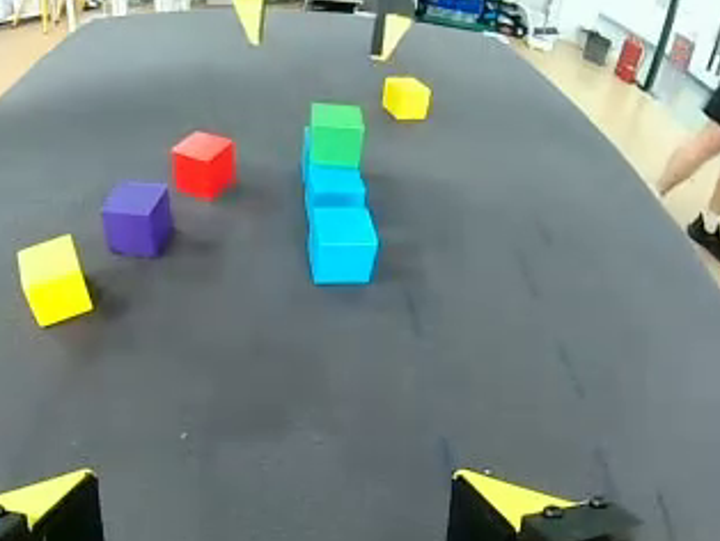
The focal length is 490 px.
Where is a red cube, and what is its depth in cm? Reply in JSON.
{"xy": [202, 159], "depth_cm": 28.2}
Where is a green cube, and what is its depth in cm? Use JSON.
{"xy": [335, 143], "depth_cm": 27.0}
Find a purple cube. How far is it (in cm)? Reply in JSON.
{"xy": [136, 209], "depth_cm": 24.4}
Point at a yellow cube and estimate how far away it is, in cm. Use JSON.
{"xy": [51, 273], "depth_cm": 21.0}
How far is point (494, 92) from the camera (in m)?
0.474
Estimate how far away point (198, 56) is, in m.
0.491
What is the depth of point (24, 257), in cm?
21.6
